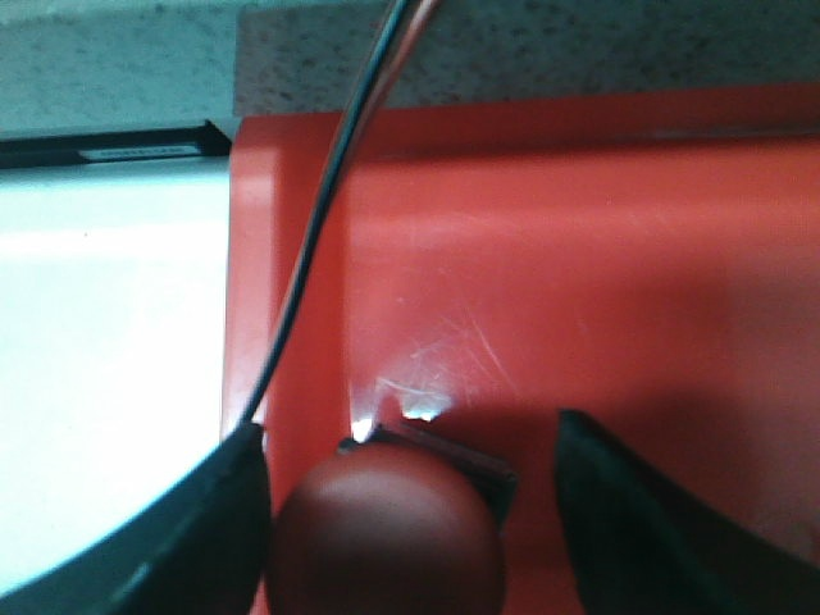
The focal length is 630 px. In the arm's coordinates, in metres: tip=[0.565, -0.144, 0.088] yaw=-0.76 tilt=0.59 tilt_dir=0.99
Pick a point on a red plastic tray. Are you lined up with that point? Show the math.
Red plastic tray: pixel (528, 259)
Spot straight below the gripper: (422, 465)
Offset right in the picture ≈ 0.025 m
Offset up in the picture ≈ 0.053 m
Picture right, in the arm's axes = (cos(yaw), sin(yaw)) = (cos(-0.76), sin(-0.76)) = (0.725, -0.689)
Picture up, in the arm's axes = (-sin(yaw), cos(yaw)) = (0.689, 0.725)
Move = offset right × picture right + offset up × picture up = 0.025 × (0.725, -0.689) + 0.053 × (0.689, 0.725) = (0.055, 0.021) m
New position = tip + move = (0.565, -0.144) + (0.055, 0.021) = (0.620, -0.123) m
Length of the move = √(0.055² + 0.021²) = 0.059 m
Lined up (within 0.02 m)? 0.059 ≥ 0.02, so no
